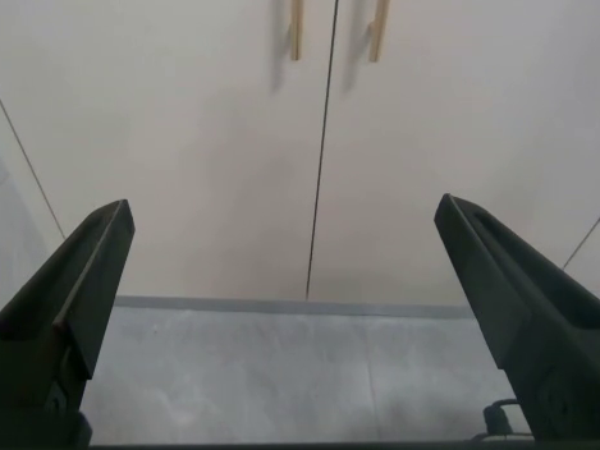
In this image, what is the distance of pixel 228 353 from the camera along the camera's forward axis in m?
0.75

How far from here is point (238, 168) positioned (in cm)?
52.3

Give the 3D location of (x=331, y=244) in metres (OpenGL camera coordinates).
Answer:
(0.044, -0.030, -0.625)

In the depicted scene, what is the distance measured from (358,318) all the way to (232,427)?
31.4 centimetres

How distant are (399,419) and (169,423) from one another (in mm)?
387

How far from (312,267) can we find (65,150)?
39.3 centimetres

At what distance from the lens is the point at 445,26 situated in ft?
1.36

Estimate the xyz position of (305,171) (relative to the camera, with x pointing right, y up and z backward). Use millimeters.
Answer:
(3, 67, -530)

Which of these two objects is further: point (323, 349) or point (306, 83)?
point (323, 349)

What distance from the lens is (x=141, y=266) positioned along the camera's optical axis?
646mm

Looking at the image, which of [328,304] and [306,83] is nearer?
[306,83]

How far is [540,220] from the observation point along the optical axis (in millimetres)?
593

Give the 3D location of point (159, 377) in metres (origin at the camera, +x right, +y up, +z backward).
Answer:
(-0.255, -0.276, -0.712)

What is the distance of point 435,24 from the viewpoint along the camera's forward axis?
41.2 centimetres

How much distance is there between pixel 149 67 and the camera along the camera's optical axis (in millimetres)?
427

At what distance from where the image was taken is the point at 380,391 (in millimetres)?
732

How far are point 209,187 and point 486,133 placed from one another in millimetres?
342

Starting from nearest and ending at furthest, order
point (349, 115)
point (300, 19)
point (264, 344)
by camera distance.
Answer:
point (300, 19), point (349, 115), point (264, 344)

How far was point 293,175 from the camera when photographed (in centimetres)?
53.4

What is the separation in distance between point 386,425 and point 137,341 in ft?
1.54

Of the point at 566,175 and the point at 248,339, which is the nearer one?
the point at 566,175

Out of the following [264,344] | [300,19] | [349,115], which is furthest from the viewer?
[264,344]

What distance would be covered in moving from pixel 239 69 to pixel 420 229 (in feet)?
1.10
